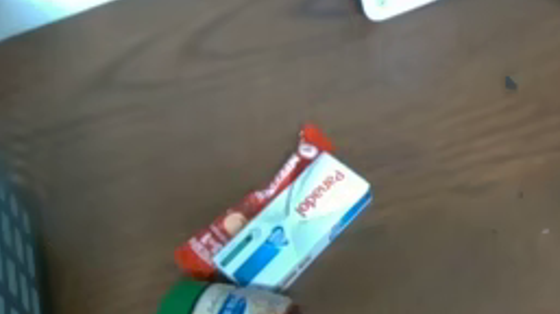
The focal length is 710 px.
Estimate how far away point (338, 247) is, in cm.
54.6
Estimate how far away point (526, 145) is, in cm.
58.2
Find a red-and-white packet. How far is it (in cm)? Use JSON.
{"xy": [195, 256], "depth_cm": 53.9}
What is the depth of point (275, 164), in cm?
59.2
